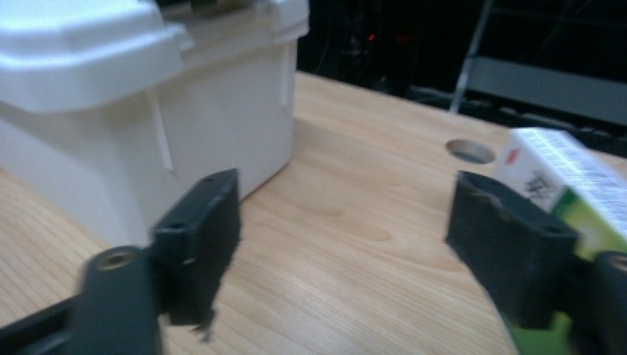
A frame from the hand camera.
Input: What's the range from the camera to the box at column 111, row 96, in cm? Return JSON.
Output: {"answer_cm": 12.3}
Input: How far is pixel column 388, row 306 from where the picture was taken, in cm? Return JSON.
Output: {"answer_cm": 18.7}
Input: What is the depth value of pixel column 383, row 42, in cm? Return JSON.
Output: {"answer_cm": 161.5}
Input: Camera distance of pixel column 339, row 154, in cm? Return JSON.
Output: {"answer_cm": 32.0}
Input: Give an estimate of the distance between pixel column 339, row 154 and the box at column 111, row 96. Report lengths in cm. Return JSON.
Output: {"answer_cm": 22.3}
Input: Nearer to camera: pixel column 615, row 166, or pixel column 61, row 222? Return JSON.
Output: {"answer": "pixel column 61, row 222"}
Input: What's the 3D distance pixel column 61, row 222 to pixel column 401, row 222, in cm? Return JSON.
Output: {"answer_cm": 24.8}
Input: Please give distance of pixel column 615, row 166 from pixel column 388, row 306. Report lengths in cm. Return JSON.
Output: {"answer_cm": 31.3}
